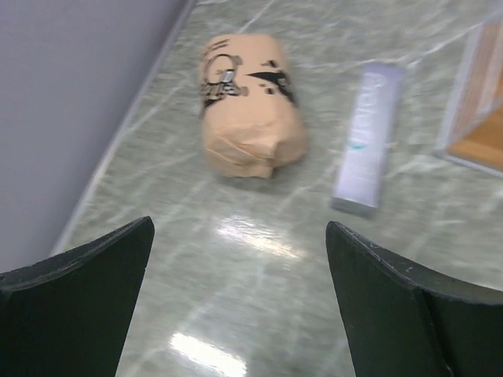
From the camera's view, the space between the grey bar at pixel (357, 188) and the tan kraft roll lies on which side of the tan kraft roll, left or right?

right

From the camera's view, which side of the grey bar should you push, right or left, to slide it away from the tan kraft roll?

left

